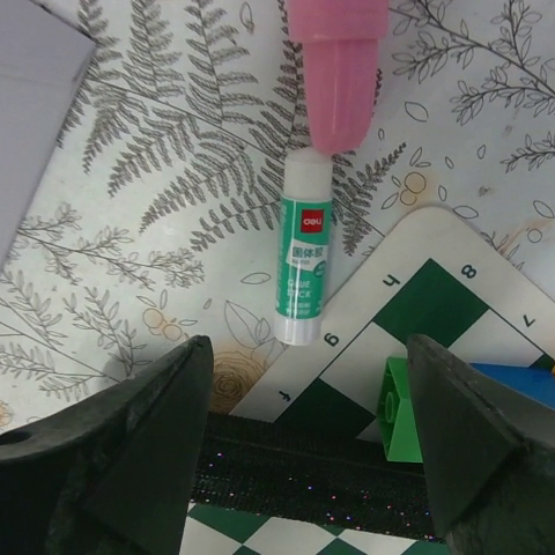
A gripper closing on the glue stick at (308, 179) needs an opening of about 18 mm.
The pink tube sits 148 mm from the camera.
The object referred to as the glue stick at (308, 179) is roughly 78 mm long.
